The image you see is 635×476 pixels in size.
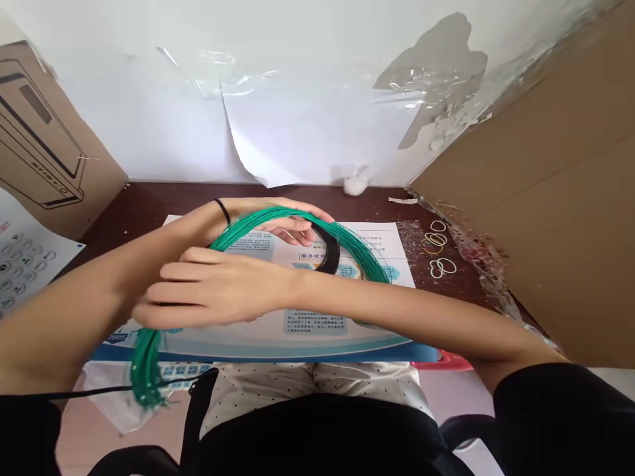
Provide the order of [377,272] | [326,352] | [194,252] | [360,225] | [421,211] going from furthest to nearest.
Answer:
[421,211] → [360,225] → [377,272] → [326,352] → [194,252]

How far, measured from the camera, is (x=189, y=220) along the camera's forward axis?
0.223m

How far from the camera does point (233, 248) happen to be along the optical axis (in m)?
0.347

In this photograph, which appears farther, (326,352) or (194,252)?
(326,352)

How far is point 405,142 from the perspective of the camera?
0.390 metres

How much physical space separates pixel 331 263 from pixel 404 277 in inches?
4.69

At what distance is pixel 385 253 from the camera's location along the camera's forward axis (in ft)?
1.201

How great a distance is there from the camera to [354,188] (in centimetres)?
44.7

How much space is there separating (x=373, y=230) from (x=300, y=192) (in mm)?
194

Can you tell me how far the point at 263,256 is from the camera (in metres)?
0.340

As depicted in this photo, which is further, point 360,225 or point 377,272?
point 360,225

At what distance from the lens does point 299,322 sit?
0.278m

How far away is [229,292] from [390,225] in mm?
329

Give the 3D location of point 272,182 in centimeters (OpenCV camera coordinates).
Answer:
(-8.6, -14.2, 40.2)

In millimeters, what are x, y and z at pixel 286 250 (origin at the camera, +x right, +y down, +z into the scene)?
(-53, 27, 354)

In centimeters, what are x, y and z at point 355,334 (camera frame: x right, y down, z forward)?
(4.9, 16.5, 27.2)

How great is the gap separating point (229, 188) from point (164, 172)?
123 millimetres

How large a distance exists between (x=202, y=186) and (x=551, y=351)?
0.584 m

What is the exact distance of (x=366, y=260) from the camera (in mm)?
342

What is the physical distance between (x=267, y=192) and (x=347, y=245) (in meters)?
0.254

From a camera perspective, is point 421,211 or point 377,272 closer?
point 377,272

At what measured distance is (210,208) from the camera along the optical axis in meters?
0.241

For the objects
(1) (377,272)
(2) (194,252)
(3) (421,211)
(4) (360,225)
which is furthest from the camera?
(3) (421,211)
